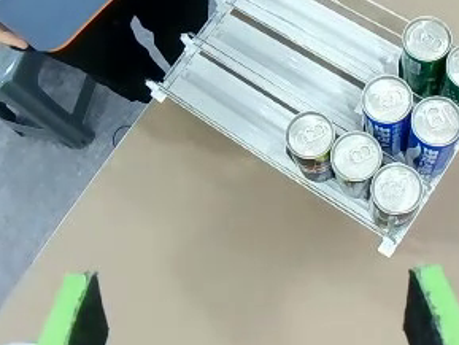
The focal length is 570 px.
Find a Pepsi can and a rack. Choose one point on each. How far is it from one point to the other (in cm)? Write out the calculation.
Pepsi can: pixel (435, 126), depth ~ 53.8 cm
Rack: pixel (294, 43), depth ~ 75.4 cm
Offset across the image ~ 16.0 cm
Depth offset = 75.4 - 53.8 = 21.6 cm
Total distance = sqrt(offset across the image**2 + depth offset**2) = sqrt(16.0**2 + 21.6**2) = 26.9 cm
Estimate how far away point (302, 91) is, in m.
0.726
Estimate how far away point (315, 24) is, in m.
0.753
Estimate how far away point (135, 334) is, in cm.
66.8
